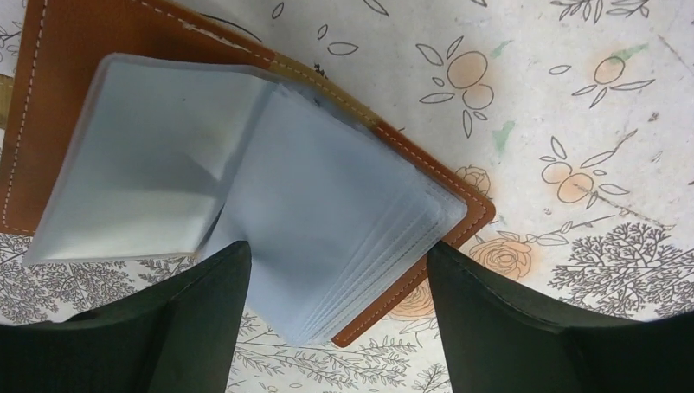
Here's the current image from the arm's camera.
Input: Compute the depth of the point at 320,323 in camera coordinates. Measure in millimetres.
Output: 156 millimetres
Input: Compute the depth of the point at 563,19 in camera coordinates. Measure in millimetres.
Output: 110 millimetres
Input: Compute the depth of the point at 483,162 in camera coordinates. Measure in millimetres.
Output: 136 millimetres
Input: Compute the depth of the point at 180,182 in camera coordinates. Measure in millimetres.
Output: 126 millimetres
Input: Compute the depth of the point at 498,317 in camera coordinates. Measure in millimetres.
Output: 82 millimetres
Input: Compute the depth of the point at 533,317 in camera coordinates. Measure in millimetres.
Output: 70 millimetres
